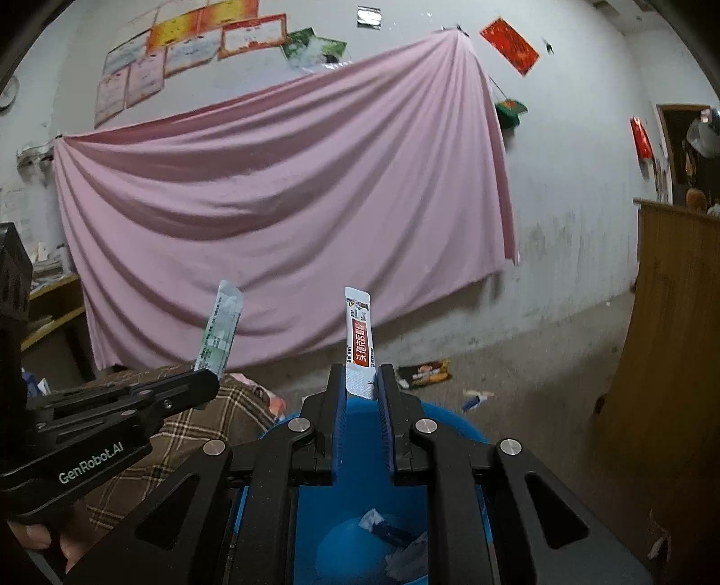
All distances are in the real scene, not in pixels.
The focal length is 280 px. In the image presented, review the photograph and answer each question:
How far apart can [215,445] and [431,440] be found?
6.3 centimetres

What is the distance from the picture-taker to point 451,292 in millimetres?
1027

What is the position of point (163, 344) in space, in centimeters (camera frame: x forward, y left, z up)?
(82.3, 70.6, -16.3)

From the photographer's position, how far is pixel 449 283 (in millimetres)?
1013

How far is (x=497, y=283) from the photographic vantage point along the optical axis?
3.770ft

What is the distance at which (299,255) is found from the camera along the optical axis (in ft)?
3.004

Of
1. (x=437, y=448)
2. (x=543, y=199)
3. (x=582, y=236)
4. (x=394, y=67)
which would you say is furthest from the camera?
(x=582, y=236)

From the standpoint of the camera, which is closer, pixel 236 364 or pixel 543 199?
pixel 236 364

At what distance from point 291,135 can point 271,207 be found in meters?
0.262

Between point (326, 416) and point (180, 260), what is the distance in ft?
3.202

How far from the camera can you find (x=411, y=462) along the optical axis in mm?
67

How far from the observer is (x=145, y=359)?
824mm

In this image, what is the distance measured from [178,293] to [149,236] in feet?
0.819

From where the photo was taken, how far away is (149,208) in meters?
0.743

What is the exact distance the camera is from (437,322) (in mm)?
1151

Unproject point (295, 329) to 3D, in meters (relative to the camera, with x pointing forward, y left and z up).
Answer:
(0.938, 0.211, -0.103)

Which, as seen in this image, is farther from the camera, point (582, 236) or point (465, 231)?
point (582, 236)
